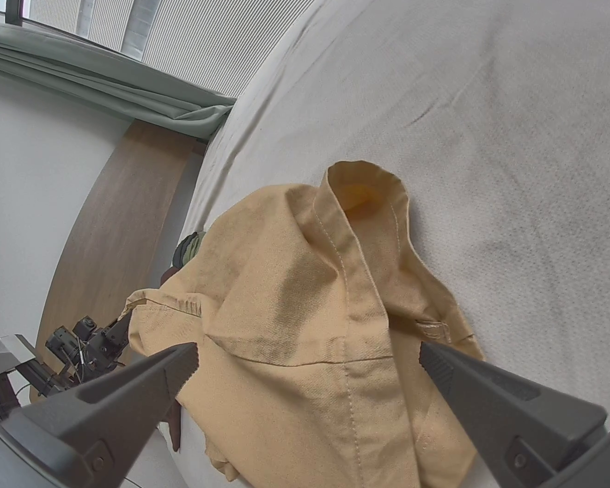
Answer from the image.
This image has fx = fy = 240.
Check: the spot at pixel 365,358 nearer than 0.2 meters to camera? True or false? true
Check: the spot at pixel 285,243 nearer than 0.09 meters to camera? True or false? false
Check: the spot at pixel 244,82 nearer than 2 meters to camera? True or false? true
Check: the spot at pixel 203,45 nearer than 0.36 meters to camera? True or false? false
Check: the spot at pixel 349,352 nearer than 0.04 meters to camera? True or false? false
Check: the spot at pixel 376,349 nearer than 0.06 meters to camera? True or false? false
